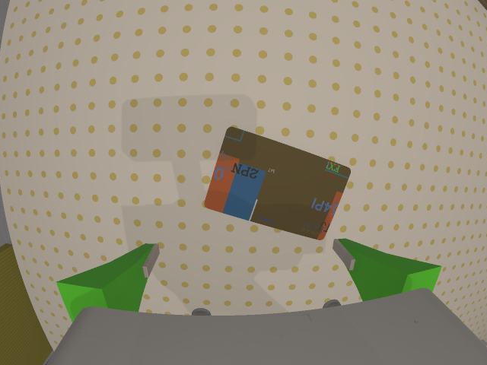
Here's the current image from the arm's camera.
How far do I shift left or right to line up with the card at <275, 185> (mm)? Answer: 21 to the right
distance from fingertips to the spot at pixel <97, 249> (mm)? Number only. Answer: 123
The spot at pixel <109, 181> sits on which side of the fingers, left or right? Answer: left
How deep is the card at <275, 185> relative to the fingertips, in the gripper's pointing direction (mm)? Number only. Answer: 44
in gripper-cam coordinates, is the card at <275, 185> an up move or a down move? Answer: up
